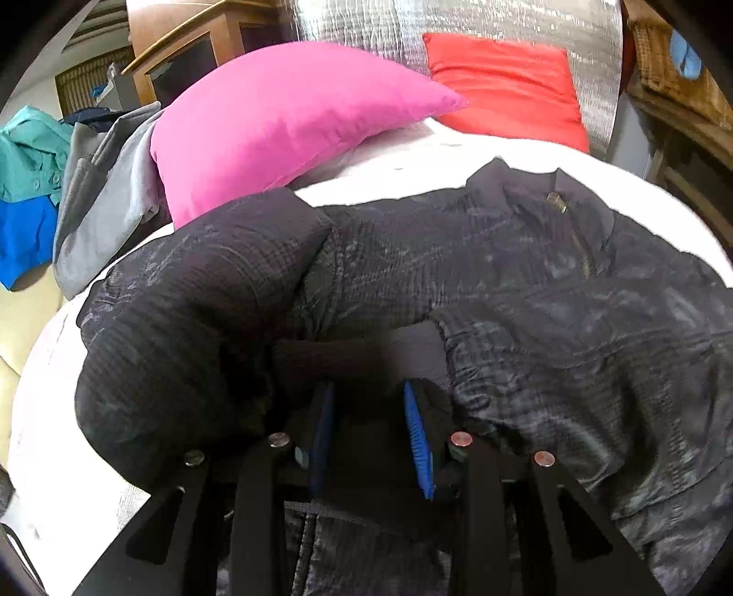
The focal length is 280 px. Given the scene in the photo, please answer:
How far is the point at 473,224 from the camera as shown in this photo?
20.3 cm

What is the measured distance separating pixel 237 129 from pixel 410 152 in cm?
22.3

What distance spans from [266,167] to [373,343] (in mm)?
229

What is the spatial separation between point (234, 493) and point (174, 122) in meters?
0.45

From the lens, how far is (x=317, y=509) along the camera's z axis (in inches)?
3.87

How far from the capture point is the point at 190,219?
0.25 m

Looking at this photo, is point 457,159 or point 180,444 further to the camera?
point 457,159

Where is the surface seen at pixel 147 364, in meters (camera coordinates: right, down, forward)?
(-0.070, 0.016, 0.069)

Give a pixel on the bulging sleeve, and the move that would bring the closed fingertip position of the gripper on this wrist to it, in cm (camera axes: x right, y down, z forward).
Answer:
[192,312], offset (-6.2, -3.5, -4.3)

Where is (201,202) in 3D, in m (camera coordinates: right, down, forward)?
(-0.173, -0.118, 0.244)

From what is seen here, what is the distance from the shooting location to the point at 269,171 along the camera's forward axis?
25.5 centimetres

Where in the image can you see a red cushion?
(504, 87)

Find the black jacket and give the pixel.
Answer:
[527,294]

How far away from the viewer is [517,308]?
143 mm

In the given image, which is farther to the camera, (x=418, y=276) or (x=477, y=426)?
(x=418, y=276)

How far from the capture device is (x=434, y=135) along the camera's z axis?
1.177 ft

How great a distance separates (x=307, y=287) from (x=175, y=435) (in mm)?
125

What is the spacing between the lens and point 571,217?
19.3 centimetres

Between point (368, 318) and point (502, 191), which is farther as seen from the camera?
point (502, 191)

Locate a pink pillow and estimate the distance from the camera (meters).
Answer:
(283, 119), 0.233 meters

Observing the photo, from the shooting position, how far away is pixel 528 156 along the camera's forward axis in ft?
1.08
